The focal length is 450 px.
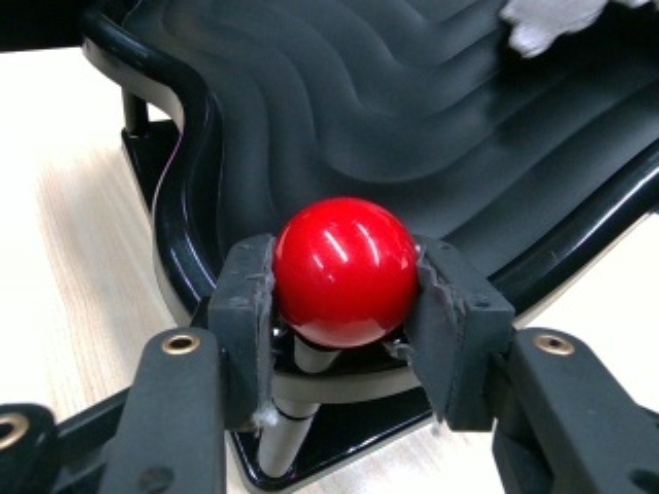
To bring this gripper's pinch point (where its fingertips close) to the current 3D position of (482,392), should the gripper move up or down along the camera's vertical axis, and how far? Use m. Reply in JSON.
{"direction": "down", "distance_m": 0.018}

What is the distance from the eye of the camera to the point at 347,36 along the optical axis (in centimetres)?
18.6

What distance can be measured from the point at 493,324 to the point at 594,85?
0.391 feet

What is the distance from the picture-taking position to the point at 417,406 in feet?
0.71

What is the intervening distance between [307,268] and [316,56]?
0.429 ft

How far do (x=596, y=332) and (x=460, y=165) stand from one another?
8.24 inches

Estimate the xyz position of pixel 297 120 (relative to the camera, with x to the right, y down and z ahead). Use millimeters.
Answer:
(-12, -48, 170)

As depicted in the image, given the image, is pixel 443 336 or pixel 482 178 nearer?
pixel 443 336

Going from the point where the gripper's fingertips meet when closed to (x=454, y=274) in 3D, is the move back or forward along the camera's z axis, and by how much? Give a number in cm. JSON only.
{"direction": "back", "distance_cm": 3.1}

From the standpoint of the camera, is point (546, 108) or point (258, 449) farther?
point (258, 449)

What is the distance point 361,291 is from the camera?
0.269 feet

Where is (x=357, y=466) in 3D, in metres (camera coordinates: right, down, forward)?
(0.012, 0.100, 0.205)

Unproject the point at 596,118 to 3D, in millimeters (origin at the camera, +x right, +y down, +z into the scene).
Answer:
(83, -40, 145)

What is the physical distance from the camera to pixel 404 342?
0.09 metres

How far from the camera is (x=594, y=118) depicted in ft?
0.48

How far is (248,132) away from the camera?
0.547ft

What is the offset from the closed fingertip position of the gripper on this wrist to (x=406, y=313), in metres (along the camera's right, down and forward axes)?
(0.014, 0.007, -0.022)

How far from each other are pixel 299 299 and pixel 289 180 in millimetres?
81

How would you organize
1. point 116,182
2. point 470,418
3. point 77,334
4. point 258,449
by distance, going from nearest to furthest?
point 470,418 < point 258,449 < point 77,334 < point 116,182

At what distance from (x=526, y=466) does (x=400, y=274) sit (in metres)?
0.04

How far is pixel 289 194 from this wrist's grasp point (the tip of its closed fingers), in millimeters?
50

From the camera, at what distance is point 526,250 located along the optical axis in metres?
0.13

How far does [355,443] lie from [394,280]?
0.461 feet

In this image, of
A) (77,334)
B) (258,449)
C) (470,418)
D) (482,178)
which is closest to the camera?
(470,418)

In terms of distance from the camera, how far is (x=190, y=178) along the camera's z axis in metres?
0.14

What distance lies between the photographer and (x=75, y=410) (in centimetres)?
19.4

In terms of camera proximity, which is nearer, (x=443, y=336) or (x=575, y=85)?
(x=443, y=336)
